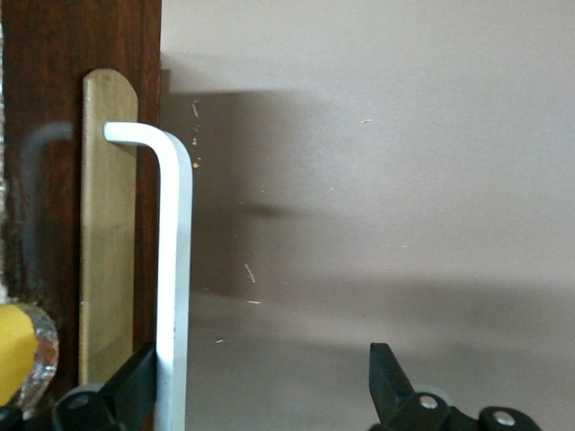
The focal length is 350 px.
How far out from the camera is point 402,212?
0.252 metres

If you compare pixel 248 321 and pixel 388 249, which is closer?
pixel 388 249

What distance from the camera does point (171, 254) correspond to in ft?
0.417

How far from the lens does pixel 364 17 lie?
0.820 feet

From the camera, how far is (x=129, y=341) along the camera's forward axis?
0.528 ft

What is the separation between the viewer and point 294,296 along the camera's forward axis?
27.5 centimetres

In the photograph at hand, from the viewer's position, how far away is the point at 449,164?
0.796 ft

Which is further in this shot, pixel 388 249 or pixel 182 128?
pixel 182 128

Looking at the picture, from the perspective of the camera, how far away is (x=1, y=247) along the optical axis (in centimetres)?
11.0

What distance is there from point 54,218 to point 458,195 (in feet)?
0.773

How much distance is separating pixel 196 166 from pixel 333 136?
11.5 cm

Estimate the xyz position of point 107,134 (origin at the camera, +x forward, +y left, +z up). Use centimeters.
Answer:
(13.9, 7.4, 3.4)

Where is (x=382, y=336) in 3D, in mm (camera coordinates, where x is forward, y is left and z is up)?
(261, -69, -88)

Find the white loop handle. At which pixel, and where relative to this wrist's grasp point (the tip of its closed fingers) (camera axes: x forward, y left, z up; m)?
(173, 268), offset (-0.037, 0.032, 0.044)

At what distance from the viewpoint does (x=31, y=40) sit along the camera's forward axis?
116 millimetres

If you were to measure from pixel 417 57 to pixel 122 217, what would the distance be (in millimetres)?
218

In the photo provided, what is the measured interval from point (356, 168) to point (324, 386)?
0.565 feet

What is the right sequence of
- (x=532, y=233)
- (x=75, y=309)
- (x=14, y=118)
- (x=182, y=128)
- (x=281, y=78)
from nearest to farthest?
(x=14, y=118)
(x=75, y=309)
(x=532, y=233)
(x=281, y=78)
(x=182, y=128)
